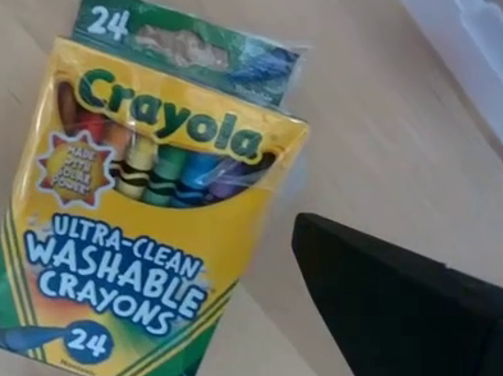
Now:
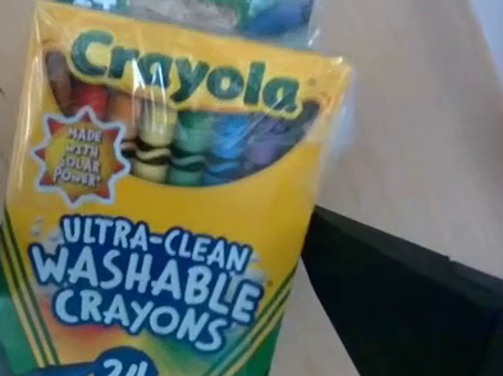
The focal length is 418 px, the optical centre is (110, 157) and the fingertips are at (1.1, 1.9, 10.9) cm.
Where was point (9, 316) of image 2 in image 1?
[2, 287]
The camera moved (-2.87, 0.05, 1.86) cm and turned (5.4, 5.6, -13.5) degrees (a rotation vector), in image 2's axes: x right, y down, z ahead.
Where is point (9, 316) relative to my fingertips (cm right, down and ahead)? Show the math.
In image 1: (2, 287)
Lens distortion: small
Without the rotation = (2, 287) rotated by (-5.4, -5.6, 13.5) degrees = (-81, 300)
Disparity in x = -81 - 9 = -90 px
Pixels from centre = -81 - 110 = -191 px
Depth = (focal length × move right - pixels from centre × move ahead) / disparity = (418 × (-2.87) - (-191) × 1.86) / (-90) = (-1199.66 - (-355.26)) / (-90) = -844.4 / (-90) = 9.4 cm
Right of the camera = (x - centre x) × depth / focal length = (9 - 110) × 9.4 / 418 = -2.3 cm
Down from the camera = (y - centre y) × depth / focal length = (316 - 157) × 9.4 / 418 = 3.6 cm
From the fingertips = (right, down, depth) - fingertips = (-2.3, 3.6, 9.4) - (1.1, 1.9, 10.9) = (-3.4, 1.7, -1.5) cm
If I closed now, would that point be between the fingertips? maybe
